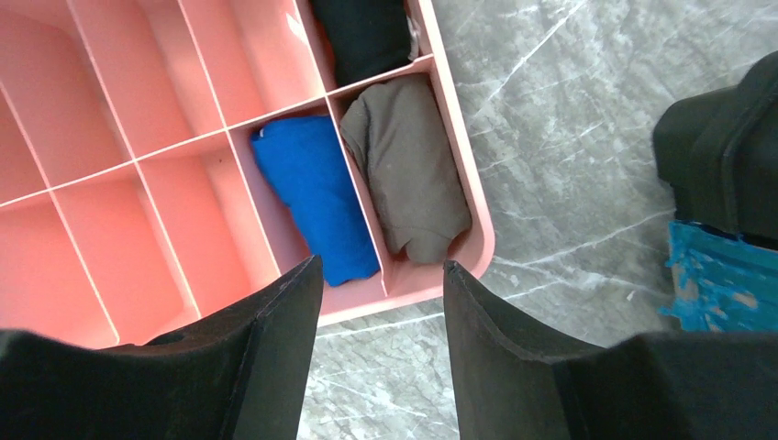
> In this wrist-cam shot, is the pink tray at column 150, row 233 right of the fingers? Answer in JSON.
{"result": false}
> Measure the sideways offset of the black cloth at column 365, row 25 from the jaws. Answer in meters. A rough figure will do. Answer in JSON. Use signs: + is left.
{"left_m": 0.01}
> How far off is the pink tray from whoever took this picture (meters)? A rough figure will do. Answer in JSON.
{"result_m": 0.30}
> Robot self-check: advance 0.2 m in gripper direction; still short of the black cloth at column 365, row 25? Answer in JSON.
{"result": false}
